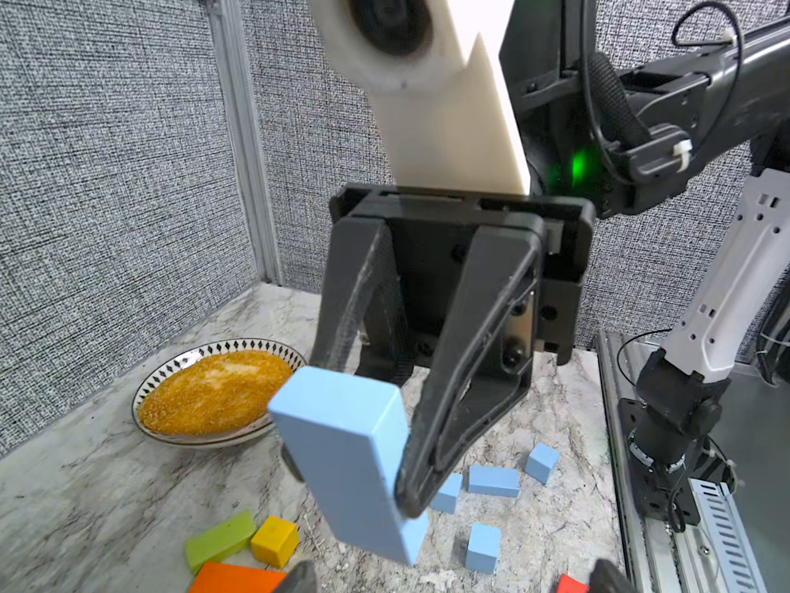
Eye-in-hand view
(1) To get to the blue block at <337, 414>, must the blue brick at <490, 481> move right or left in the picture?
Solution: left
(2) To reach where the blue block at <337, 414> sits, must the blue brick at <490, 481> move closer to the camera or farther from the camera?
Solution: closer
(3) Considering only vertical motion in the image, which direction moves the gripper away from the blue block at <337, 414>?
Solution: down
